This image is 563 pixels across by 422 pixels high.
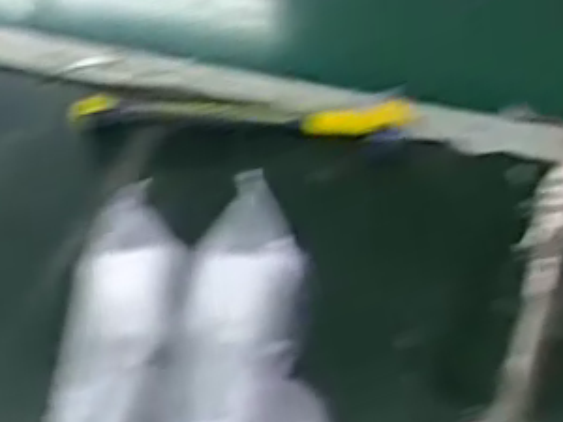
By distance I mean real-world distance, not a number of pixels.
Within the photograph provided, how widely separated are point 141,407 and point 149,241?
0.310 feet

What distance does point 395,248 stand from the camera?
0.69 m

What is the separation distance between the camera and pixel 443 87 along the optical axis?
1.48 meters

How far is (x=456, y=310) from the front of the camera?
0.65 m

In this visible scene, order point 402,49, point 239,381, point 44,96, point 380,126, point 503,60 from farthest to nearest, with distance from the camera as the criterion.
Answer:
point 402,49 > point 503,60 > point 44,96 > point 380,126 > point 239,381

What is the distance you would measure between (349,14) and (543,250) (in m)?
1.11

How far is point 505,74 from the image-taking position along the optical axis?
1333 mm

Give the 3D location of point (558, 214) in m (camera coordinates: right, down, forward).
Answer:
(0.172, 0.002, 0.664)

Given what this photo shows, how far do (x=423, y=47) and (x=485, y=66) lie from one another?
0.16 metres

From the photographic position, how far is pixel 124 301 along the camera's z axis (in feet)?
1.93

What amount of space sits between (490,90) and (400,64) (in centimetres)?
24.0

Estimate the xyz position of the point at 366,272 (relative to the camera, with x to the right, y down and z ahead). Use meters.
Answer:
(0.056, 0.041, 0.703)

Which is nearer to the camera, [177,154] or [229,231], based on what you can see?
[229,231]

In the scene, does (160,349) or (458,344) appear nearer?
(160,349)

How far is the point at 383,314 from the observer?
2.235ft

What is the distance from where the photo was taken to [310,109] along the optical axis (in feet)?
2.49

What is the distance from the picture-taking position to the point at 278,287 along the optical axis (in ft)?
1.92

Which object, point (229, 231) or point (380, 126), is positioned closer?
point (229, 231)

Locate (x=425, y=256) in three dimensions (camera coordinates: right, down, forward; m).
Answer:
(0.091, 0.029, 0.678)

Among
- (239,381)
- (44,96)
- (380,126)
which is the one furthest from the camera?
(44,96)

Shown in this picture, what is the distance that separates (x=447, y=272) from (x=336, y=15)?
112.4 cm

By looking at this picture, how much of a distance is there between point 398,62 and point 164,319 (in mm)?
1067

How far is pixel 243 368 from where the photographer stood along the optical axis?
1.857ft
